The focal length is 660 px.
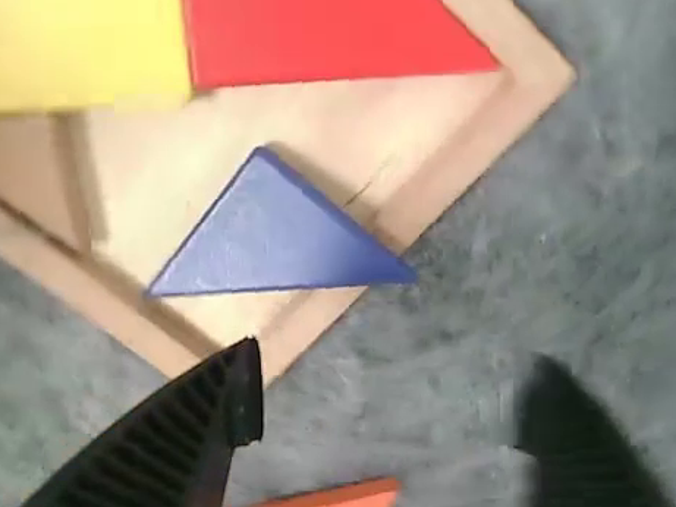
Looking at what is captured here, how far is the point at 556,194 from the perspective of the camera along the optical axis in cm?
17.2

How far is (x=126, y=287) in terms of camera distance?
0.165m

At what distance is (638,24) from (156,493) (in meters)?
0.147

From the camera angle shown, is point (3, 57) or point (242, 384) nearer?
point (242, 384)

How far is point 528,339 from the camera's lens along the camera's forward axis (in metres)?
0.185

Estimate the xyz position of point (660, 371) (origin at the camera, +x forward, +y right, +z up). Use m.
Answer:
(0.192, 0.092, -0.034)

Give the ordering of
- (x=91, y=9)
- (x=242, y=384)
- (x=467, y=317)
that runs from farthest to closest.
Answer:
1. (x=467, y=317)
2. (x=91, y=9)
3. (x=242, y=384)

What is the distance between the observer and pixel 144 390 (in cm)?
18.4

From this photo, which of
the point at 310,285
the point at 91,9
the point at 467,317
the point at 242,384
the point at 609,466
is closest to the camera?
the point at 609,466

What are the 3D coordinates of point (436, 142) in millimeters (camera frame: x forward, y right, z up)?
(160, 24, 27)

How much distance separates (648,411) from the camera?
7.71 inches

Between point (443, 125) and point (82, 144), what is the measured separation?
0.282ft

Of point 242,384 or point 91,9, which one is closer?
point 242,384

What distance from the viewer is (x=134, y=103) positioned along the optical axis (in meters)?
0.146

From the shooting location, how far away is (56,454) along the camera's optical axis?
0.188 meters

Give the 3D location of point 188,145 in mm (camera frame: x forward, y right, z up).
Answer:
(158, -36, 26)

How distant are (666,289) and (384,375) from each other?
80 mm

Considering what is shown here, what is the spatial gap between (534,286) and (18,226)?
13.2cm

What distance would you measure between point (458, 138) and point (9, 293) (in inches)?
4.76

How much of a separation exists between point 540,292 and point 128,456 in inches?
4.85

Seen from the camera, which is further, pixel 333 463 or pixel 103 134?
pixel 333 463

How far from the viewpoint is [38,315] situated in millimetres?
173

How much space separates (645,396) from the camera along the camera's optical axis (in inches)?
7.64
